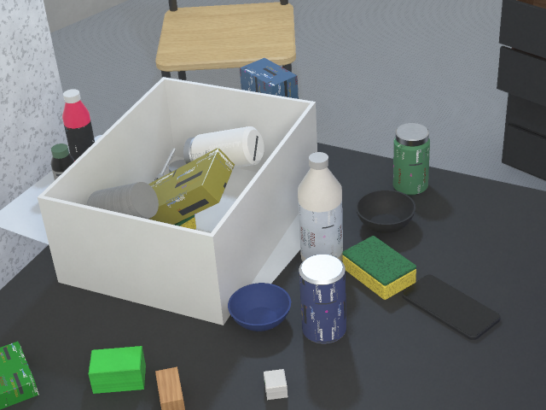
Does pixel (214,104) lie farther from the camera than the can seen at (322,298)?
Answer:
Yes.
Please determine how far apart pixel (324,155) and the bottle seen at (320,210) are.
Answer:
The 3D distance between pixel (324,155) and the bottle seen at (320,210) comes to 0.08 m.
Please report the distance between the lens and the bottle seen at (320,210).
Answer:
The bottle seen at (320,210) sits 1.48 m from the camera.
